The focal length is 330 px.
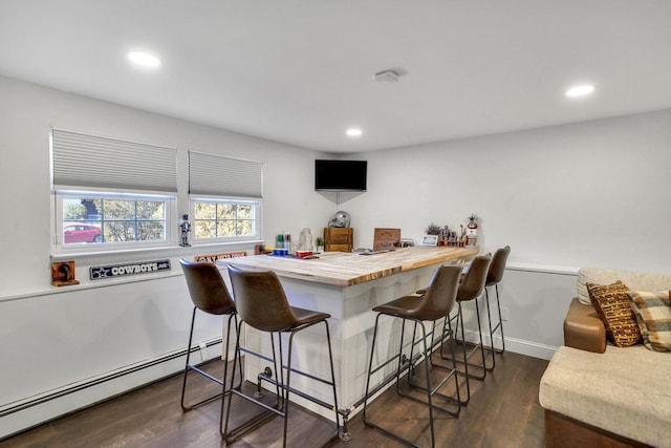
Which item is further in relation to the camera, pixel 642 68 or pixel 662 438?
pixel 642 68

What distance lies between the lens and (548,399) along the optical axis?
183 cm

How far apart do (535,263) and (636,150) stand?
1.34 metres

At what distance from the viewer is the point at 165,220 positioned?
3100 mm

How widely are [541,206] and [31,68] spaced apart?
4.36 metres

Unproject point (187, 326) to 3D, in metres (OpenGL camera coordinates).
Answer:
(-1.41, -0.98, -3.12)

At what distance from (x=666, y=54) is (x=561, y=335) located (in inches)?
96.8

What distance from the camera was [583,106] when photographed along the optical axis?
2.74 meters

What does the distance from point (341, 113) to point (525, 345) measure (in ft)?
9.72

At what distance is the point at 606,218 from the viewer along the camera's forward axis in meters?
3.11

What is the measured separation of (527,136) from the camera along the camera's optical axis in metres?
3.48

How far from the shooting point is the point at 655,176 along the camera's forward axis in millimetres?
2893

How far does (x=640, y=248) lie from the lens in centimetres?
298

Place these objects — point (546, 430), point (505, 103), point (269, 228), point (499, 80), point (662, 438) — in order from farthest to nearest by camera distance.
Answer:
point (269, 228)
point (505, 103)
point (499, 80)
point (546, 430)
point (662, 438)

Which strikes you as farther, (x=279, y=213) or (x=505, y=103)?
(x=279, y=213)

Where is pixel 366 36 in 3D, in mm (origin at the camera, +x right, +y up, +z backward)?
(158, 960, -1679)

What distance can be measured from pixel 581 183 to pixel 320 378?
3059mm

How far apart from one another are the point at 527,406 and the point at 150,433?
2.65 meters

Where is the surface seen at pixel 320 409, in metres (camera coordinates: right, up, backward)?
(-0.11, -1.32, -2.33)

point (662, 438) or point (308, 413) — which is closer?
point (662, 438)

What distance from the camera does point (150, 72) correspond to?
2123mm

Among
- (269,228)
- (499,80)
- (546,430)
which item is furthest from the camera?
(269,228)

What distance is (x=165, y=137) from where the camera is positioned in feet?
9.91
